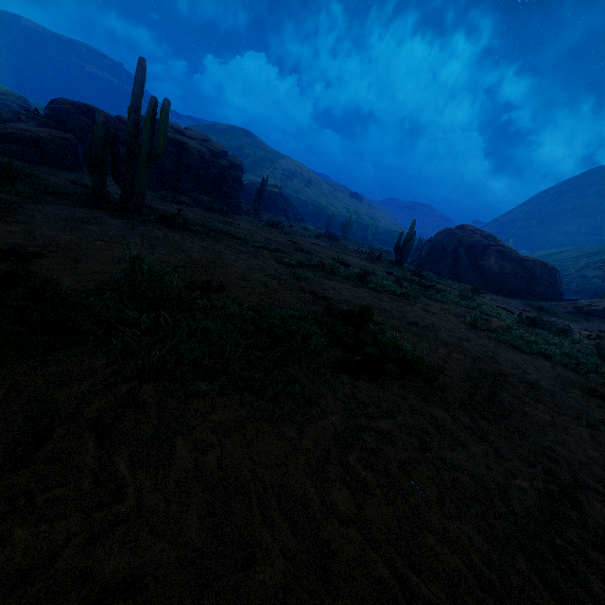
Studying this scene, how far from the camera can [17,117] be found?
61.6 ft

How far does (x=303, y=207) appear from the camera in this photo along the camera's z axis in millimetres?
63938

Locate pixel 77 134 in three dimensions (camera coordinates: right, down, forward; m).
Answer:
(-12.96, -9.65, 17.39)

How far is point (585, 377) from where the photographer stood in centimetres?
589

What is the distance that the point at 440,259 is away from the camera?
2619cm

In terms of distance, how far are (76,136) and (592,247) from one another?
76.7m

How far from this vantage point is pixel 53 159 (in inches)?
514

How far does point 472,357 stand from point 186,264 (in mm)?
4989

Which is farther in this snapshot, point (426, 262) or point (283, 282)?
point (426, 262)

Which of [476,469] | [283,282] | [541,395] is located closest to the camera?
[476,469]

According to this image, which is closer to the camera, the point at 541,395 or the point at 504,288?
the point at 541,395

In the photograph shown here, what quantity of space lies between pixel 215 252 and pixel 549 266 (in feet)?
82.3

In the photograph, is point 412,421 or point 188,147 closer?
point 412,421

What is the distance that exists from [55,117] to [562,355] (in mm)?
25506

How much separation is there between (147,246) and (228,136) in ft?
276

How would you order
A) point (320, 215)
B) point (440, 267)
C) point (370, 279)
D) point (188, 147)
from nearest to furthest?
point (370, 279) → point (188, 147) → point (440, 267) → point (320, 215)

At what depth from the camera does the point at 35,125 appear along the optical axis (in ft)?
56.9

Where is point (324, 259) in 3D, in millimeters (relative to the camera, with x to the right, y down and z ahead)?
(880, -1704, 11984)

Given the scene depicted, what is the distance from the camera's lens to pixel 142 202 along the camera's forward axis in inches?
333

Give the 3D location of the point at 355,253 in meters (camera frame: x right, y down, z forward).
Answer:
(3.32, -3.03, 18.83)

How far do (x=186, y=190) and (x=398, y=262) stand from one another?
13687mm

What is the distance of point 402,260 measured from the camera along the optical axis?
1853 centimetres

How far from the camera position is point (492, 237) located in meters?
25.9
